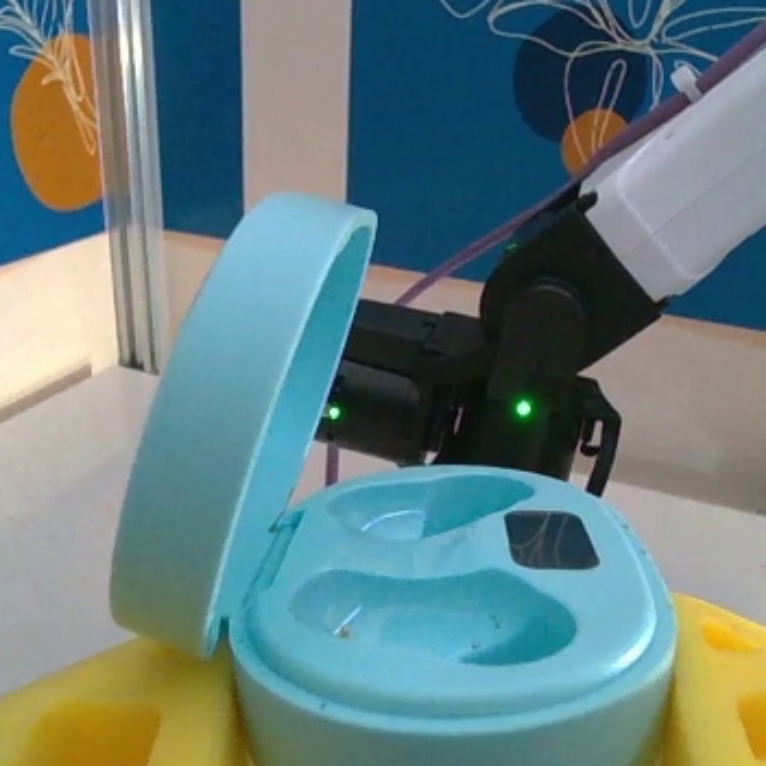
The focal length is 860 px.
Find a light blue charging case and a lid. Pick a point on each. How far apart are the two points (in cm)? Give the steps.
Light blue charging case: at (450, 631), depth ≈ 7.7 cm
Lid: at (260, 341), depth ≈ 6.9 cm
Gap across the image ≈ 3.0 cm
Depth gap = 7.7 − 6.9 = 0.8 cm
Straight-line distance = √(gap across the image² + depth gap²) = √(3.0² + 0.8²) = 3.1 cm
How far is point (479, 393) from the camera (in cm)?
38.5
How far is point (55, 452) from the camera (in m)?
0.70
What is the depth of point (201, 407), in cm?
6.8
